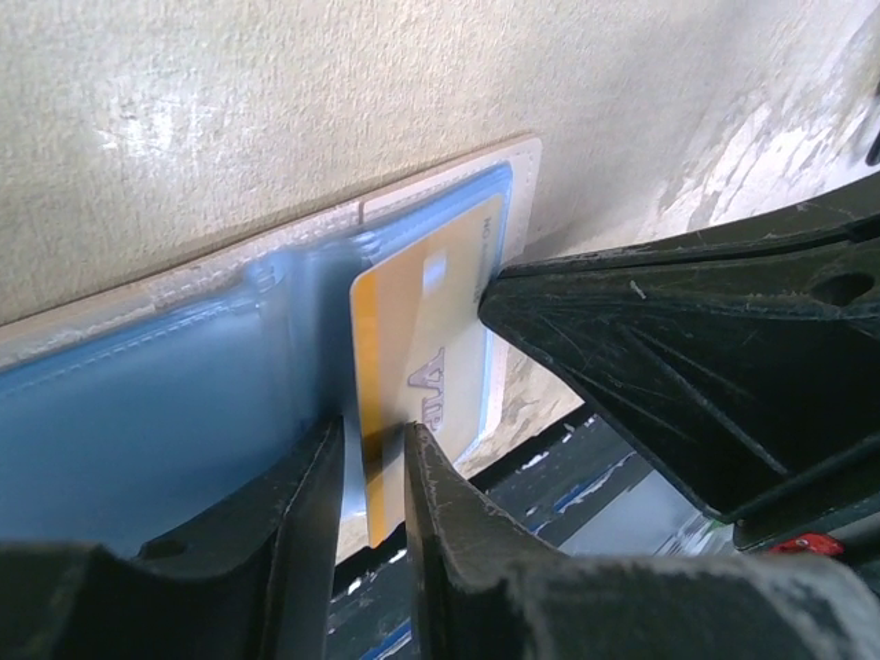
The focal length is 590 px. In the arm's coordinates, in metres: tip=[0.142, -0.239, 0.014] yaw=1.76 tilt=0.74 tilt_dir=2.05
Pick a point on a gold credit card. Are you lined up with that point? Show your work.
Gold credit card: at (421, 333)
Where the gripper would land if it went straight down: (372, 432)
Gap right in the picture ≈ 0.016 m
Gap up in the picture ≈ 0.022 m
Picture right, in the arm's axes = (cos(yaw), sin(yaw)) = (cos(1.76), sin(1.76)) = (-0.188, 0.982)
Picture up, in the arm's axes = (-sin(yaw), cos(yaw)) = (-0.982, -0.188)
Move = gap right · picture right + gap up · picture up = 0.016 · (-0.188, 0.982) + 0.022 · (-0.982, -0.188) = (-0.025, 0.012) m
New position = tip + move = (0.142, -0.239) + (-0.025, 0.012) = (0.117, -0.227) m
Length of the move = √((-0.025)² + 0.012²) = 0.028 m
Lined up (within 0.02 m)? 0.028 ≥ 0.02, so no
